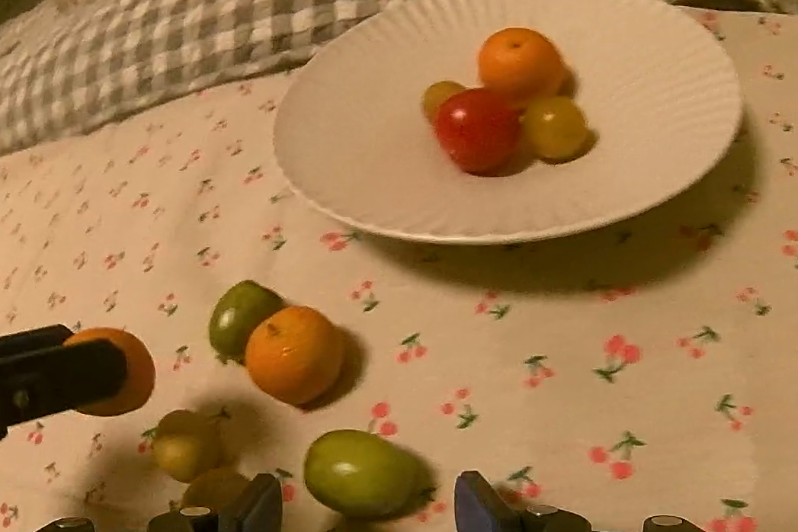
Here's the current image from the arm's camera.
Please check if the green fruit near x=360, y=471's width goes beyond 0.058 m.
[A] No
[B] Yes
-> [A]
The red fruit near x=475, y=126 and the green fruit near x=360, y=471: which one is nearer to the camera?
[A] the green fruit
[B] the red fruit
-> [A]
What distance separates the green fruit near x=360, y=471 from the red fruit near x=475, y=126?
[A] 0.148 m
[B] 0.223 m
-> [A]
